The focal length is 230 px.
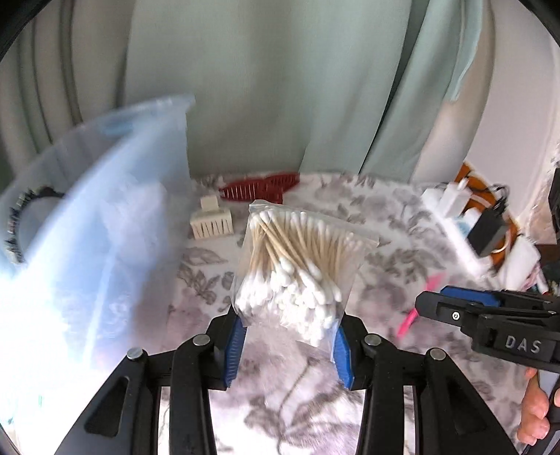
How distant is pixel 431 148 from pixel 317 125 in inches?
9.04

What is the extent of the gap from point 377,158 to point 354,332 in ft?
1.126

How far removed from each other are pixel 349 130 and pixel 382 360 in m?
0.324

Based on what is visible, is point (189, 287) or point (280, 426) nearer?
point (280, 426)

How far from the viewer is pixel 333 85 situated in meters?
0.255

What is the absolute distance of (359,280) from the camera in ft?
0.785

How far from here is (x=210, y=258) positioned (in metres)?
0.257

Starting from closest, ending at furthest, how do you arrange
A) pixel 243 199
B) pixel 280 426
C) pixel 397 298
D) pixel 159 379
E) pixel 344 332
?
1. pixel 159 379
2. pixel 344 332
3. pixel 280 426
4. pixel 397 298
5. pixel 243 199

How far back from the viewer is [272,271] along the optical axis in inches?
3.69

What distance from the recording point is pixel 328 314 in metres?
0.085

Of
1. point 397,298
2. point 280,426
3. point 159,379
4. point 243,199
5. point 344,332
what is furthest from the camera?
point 243,199

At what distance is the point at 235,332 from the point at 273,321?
19 millimetres

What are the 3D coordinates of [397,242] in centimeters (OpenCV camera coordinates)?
(16.3, 2.0, 28.2)

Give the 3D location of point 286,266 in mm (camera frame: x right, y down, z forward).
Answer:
(2, 16, 91)

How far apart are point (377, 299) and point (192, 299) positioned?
0.203 metres

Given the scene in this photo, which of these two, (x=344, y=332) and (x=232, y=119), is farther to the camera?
(x=232, y=119)

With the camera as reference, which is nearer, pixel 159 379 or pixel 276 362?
pixel 159 379

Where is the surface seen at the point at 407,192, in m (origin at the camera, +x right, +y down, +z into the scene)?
(0.238, -0.068, 0.369)

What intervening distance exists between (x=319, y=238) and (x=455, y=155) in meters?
0.429

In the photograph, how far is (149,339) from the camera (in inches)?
5.98

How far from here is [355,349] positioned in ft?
0.221

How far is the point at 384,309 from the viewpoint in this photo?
21.3 centimetres

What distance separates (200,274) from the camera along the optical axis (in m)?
0.241
